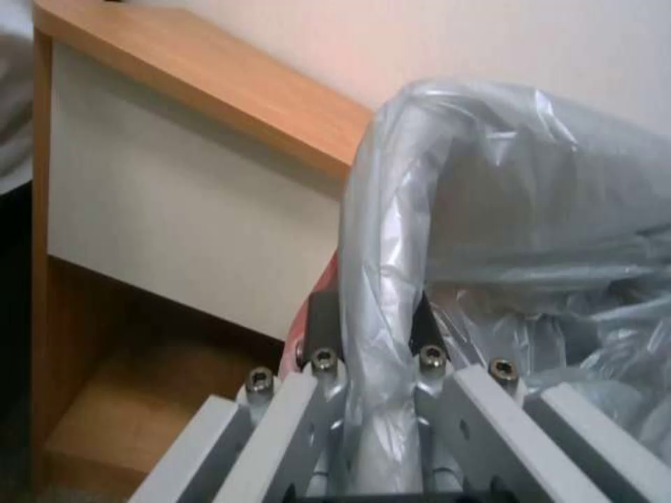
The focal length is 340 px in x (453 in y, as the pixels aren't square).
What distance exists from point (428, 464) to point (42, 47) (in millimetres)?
331

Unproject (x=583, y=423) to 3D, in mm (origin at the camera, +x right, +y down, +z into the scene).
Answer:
(56, 28, 76)

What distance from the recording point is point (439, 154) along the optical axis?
13.6cm

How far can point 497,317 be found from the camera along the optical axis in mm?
194

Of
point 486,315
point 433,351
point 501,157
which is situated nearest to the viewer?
point 433,351

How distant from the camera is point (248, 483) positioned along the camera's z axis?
2.63 inches

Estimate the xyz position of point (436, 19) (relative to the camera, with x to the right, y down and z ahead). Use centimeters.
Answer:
(16.5, -29.2, 55.7)

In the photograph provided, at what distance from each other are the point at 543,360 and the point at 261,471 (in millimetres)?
186

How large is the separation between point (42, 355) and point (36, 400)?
0.055 metres

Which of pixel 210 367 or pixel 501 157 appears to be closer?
pixel 501 157

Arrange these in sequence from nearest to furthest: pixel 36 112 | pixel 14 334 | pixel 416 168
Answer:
pixel 416 168, pixel 36 112, pixel 14 334

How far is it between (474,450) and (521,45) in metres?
0.649

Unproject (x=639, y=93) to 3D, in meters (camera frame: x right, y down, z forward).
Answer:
(0.559, -0.224, 0.623)

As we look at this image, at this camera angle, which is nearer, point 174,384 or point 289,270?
point 289,270

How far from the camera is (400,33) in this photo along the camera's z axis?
1.841 feet

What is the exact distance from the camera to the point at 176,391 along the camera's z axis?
1.706 ft

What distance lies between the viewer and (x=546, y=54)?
23.14 inches

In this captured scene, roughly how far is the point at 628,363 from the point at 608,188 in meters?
0.080

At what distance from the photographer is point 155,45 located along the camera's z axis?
11.55 inches

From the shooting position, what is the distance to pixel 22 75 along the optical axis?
32.8 cm

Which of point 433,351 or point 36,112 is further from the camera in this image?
point 36,112

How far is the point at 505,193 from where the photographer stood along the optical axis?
15.7cm

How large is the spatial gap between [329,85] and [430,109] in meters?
0.482
